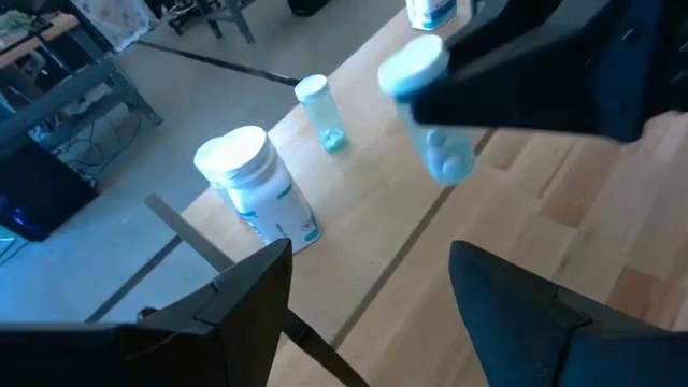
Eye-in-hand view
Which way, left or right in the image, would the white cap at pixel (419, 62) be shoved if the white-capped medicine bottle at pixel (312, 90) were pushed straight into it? right
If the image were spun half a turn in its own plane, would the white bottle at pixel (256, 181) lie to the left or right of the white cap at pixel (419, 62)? right
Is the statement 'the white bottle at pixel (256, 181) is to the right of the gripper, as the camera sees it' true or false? false
